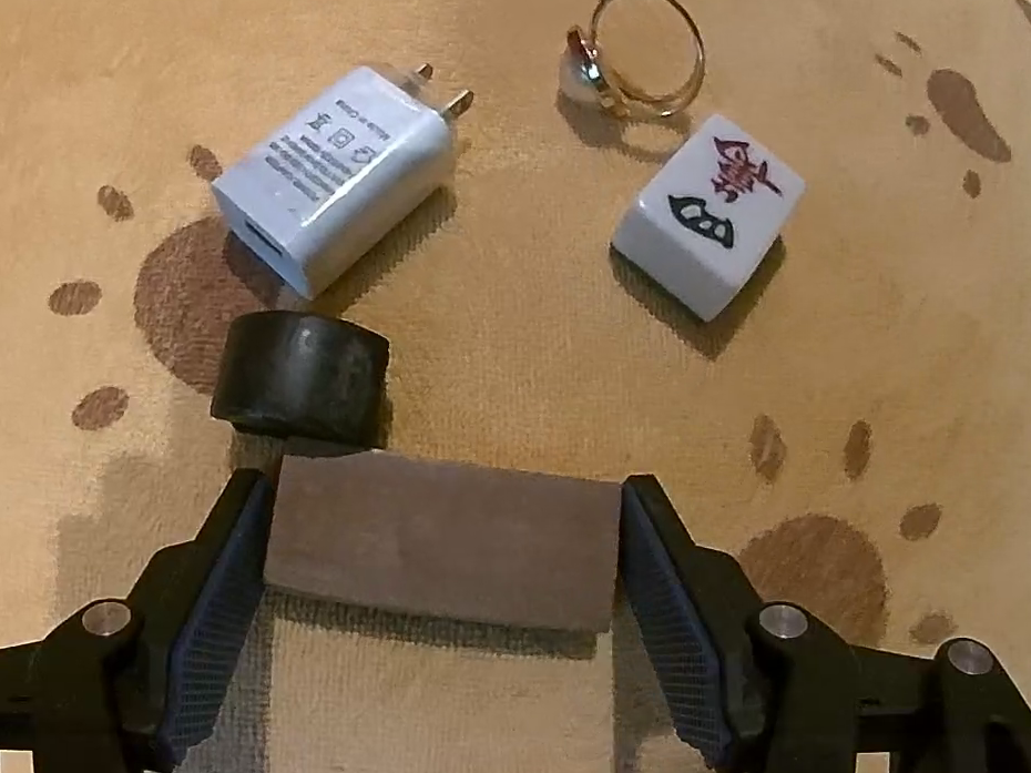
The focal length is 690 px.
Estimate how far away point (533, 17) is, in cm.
17.9
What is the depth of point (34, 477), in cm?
12.1
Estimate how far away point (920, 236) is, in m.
0.16
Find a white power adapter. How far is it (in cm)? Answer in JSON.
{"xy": [319, 193], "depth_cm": 12.7}
